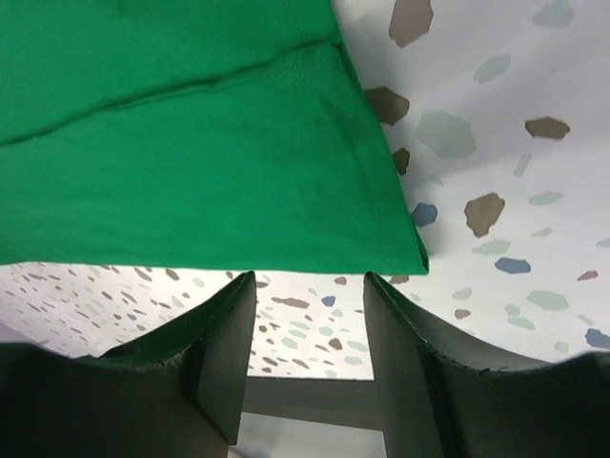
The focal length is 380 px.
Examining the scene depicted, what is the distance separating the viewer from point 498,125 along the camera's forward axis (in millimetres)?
132

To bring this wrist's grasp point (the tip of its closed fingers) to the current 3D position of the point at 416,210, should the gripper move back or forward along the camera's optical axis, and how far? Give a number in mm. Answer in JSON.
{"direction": "forward", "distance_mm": 24}

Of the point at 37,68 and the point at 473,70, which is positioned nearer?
the point at 473,70

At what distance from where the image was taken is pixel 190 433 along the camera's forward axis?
71 millimetres

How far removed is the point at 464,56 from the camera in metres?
0.119

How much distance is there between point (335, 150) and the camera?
16.1 cm

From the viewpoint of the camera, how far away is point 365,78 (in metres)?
0.135

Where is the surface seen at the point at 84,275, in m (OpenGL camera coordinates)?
(-0.233, -0.041, -0.379)

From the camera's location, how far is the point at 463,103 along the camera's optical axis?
5.12 inches

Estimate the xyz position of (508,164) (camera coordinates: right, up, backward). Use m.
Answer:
(0.075, 0.027, -0.142)

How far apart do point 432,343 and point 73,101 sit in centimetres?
20.7

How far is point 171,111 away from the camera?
0.173m

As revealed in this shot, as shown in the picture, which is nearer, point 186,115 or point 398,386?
point 398,386

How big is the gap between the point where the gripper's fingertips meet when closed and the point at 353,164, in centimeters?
5.4

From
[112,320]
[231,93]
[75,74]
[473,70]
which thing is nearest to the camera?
[473,70]

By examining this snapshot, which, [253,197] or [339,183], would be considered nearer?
[339,183]

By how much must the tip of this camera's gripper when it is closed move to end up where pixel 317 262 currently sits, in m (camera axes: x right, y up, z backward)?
(0.005, 0.001, -0.075)

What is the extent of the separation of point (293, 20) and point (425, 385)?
0.117 m

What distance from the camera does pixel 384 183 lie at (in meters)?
0.164

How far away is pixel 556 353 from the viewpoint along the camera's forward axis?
22.1 cm

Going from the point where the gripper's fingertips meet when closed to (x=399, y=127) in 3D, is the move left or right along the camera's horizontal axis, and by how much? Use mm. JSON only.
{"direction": "right", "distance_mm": 35}

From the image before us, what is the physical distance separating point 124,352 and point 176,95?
0.422ft

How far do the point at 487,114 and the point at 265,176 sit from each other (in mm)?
102

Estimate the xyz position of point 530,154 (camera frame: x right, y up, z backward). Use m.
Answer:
(0.080, 0.030, -0.136)

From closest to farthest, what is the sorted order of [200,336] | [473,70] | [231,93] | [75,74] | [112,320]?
[200,336] < [473,70] < [231,93] < [75,74] < [112,320]

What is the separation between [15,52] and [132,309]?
29.3 cm
